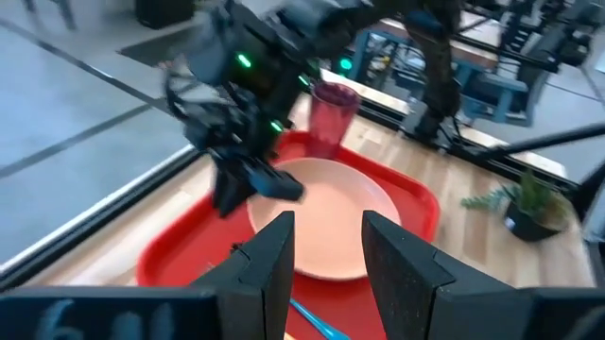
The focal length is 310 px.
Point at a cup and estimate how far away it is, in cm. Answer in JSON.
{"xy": [335, 107], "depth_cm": 51.1}
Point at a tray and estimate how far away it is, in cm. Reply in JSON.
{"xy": [190, 248], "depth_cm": 44.3}
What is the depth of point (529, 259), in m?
0.547
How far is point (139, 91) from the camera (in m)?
2.177
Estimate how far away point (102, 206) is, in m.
0.457
